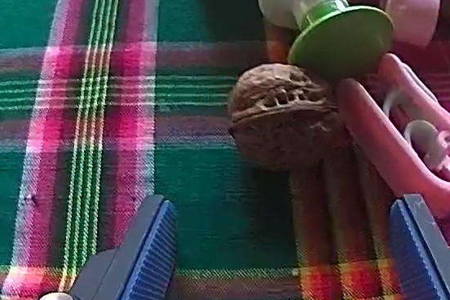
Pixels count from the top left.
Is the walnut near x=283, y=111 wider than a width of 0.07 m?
no
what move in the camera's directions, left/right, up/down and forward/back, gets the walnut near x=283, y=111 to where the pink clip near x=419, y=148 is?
right: 0.037 m, down: 0.011 m, forward: 0.011 m
